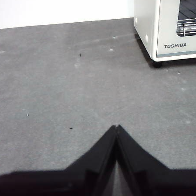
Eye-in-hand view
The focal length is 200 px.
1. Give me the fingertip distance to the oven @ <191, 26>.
roughly 291 mm
